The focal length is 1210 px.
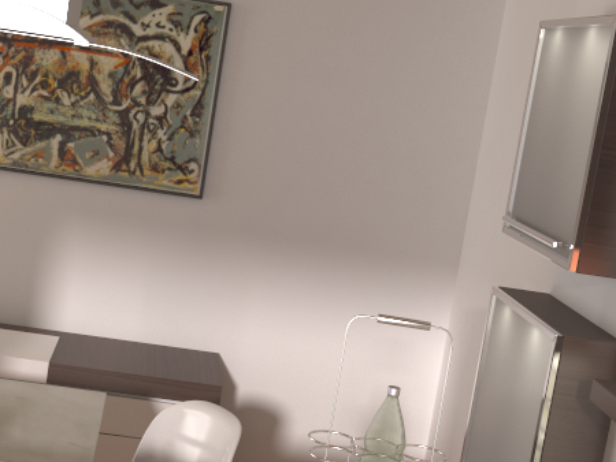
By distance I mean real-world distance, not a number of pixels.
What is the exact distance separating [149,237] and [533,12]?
175 cm

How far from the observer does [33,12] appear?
2002 millimetres

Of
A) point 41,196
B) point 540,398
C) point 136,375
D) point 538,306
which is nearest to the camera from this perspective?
point 540,398

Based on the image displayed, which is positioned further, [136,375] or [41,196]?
[41,196]

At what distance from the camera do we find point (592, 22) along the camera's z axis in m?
2.94

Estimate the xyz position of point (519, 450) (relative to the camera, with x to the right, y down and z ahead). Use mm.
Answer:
(520, 542, 3046)

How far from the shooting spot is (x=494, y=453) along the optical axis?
3.24 meters

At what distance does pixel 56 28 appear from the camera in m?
2.01

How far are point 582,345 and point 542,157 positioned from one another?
0.55 metres

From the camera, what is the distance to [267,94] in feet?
16.2

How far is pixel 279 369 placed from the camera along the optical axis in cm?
511

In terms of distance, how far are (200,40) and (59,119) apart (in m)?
0.65

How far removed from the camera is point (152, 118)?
4.88 metres

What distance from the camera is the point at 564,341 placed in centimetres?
288

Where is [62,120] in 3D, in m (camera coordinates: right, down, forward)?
(-0.99, -0.44, 4.84)

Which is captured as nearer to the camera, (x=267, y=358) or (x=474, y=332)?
(x=474, y=332)

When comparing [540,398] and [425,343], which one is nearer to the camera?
[540,398]

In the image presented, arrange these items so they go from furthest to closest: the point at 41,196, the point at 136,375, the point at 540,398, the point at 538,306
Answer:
the point at 41,196 → the point at 136,375 → the point at 538,306 → the point at 540,398

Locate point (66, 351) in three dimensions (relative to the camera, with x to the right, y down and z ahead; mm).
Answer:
(-932, 467, 4642)

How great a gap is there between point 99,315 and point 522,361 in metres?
2.34

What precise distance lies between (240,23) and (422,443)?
1.93 m

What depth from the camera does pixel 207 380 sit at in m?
4.57

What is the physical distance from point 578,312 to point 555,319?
0.18m
